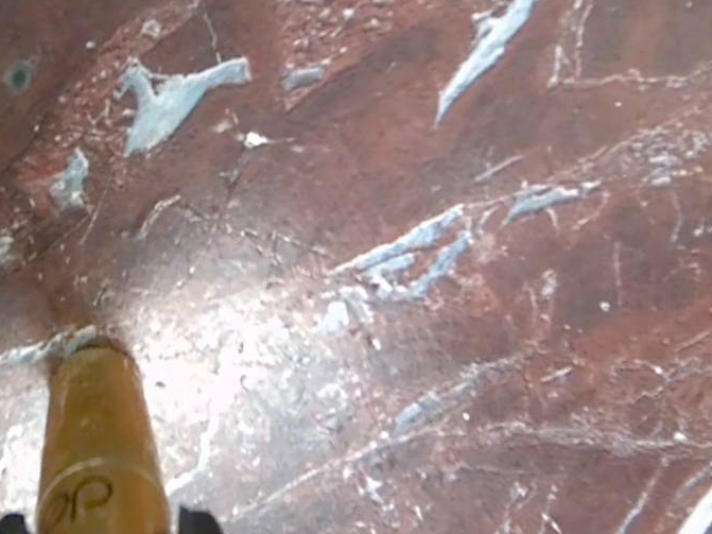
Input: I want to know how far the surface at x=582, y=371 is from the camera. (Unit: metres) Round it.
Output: 0.17 metres
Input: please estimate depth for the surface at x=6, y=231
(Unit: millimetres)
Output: 116 millimetres
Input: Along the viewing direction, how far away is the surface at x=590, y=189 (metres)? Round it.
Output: 0.16 metres
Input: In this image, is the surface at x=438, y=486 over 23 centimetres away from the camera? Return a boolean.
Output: false
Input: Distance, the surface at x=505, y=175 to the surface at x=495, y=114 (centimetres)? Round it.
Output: 1 centimetre
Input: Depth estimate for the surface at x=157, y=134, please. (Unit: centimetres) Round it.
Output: 12 centimetres
